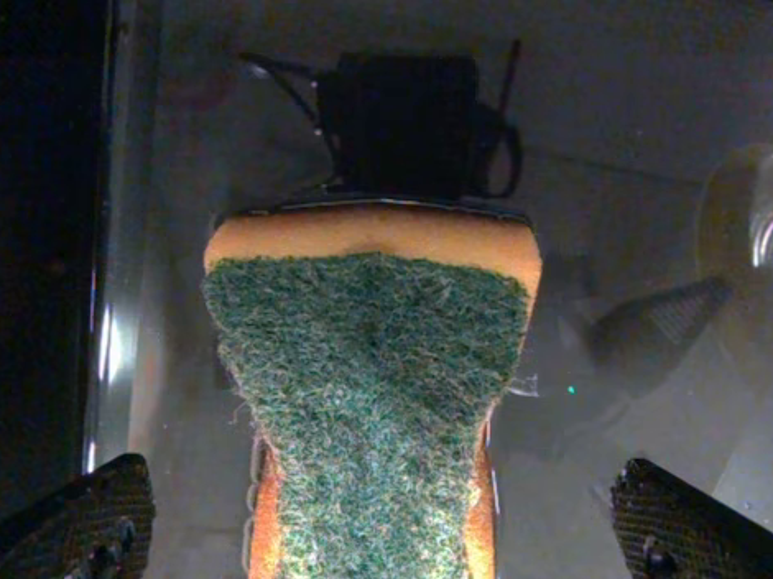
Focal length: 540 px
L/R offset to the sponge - Left by 0.1cm
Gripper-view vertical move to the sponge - Up
